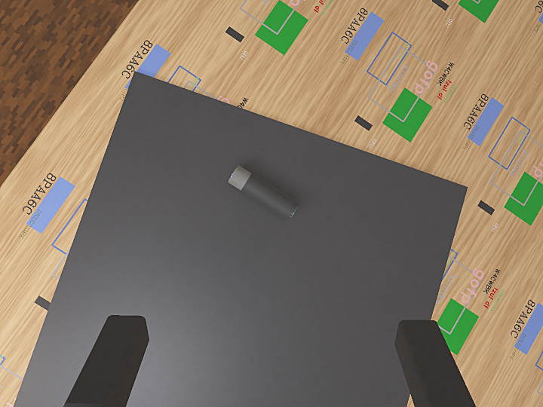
From where the picture was taken, the spot at pixel (2, 218) is about 14.3 inches away.
The spot at pixel (158, 264) has a depth from the camera of 14.7 inches.
The z-distance from the camera to the spot at pixel (433, 280) is 15.8 inches.
Relative to the camera, the spot at pixel (477, 304) sits at a depth of 16.0 inches.
